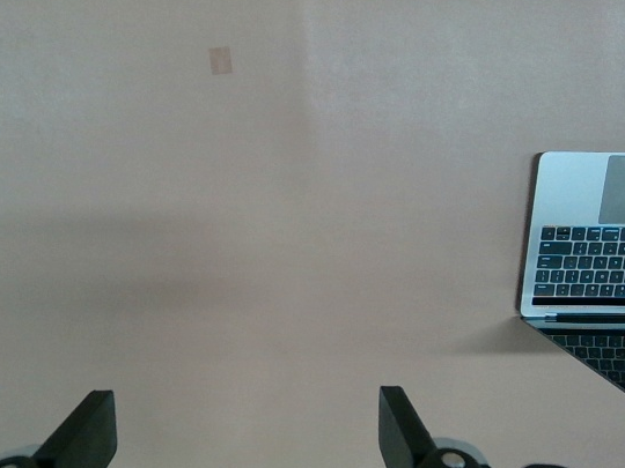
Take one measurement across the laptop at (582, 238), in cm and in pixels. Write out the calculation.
Real size ~ 24.4 cm
Opposite edges: (582, 153), (582, 361)
Size in the image = 361 - 153 = 208 px
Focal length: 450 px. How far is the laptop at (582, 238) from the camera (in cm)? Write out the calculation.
Depth = focal length * real size / size in the image = 450 * 24.4 / 208 = 52.8 cm
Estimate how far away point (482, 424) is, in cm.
61.0
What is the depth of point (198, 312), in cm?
57.8
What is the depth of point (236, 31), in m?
0.511
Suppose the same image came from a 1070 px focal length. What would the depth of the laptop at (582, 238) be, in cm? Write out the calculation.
Depth = focal length * real size / size in the image = 1070 * 24.4 / 208 = 125.5 cm
